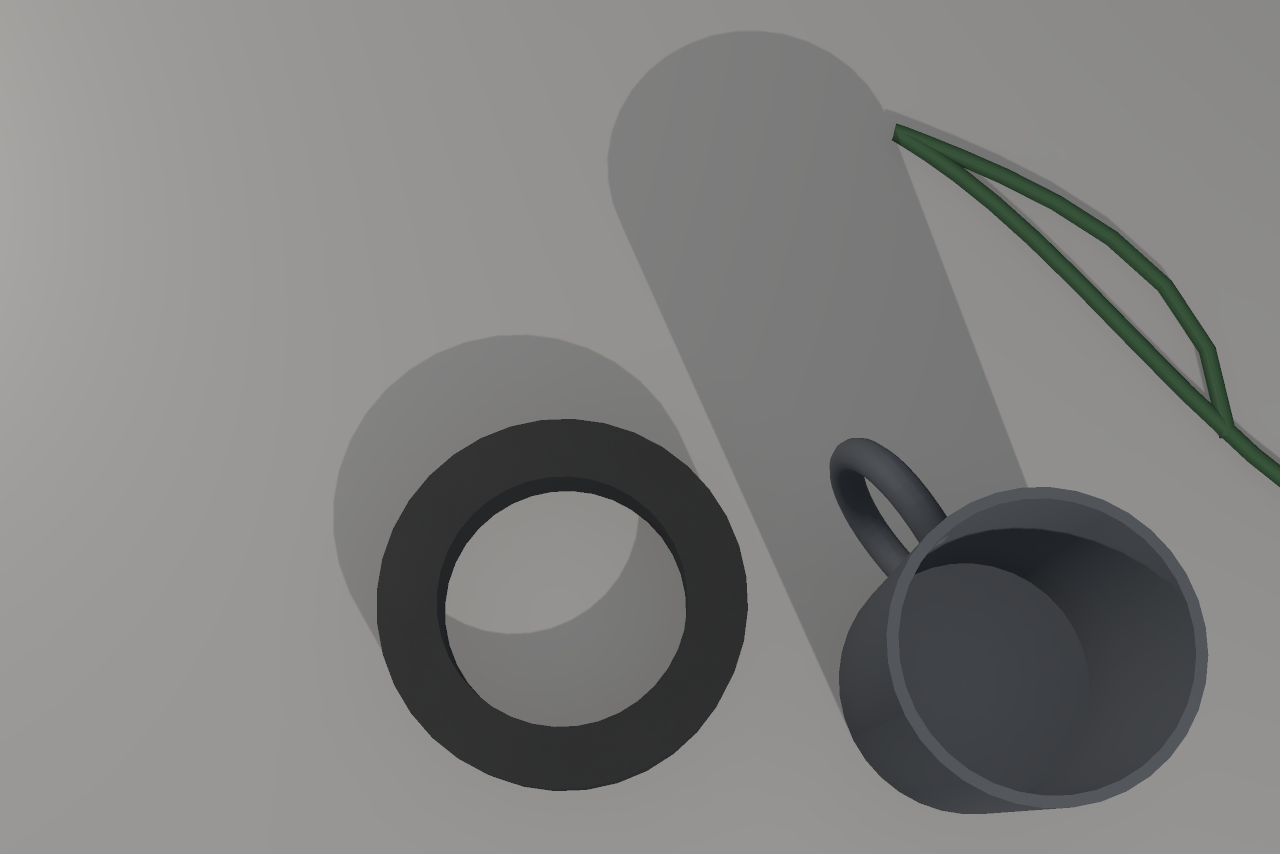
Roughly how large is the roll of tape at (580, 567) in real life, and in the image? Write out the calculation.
True size ≈ 11.2 cm
Edge pixels: (476, 768), (647, 439)
Size in the image = √((647 - 476)² + (768 - 439)²) = 371 px
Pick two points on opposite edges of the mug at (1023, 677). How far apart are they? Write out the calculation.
True size ≈ 8.0 cm
Edge pixels: (1015, 489), (1029, 810)
Size in the image = √((1029 - 1015)² + (810 - 489)²) = 321 px
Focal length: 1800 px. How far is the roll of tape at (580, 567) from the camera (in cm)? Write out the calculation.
Distance = focal length × true size / size in the image = 1800 × 11.2 / 371 = 54.3 cm
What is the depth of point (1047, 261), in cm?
58.8
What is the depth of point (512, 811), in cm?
55.3
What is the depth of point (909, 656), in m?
0.559
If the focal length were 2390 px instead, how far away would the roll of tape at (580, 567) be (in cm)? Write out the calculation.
Distance = focal length × true size / size in the image = 2390 × 11.2 / 371 = 72.2 cm
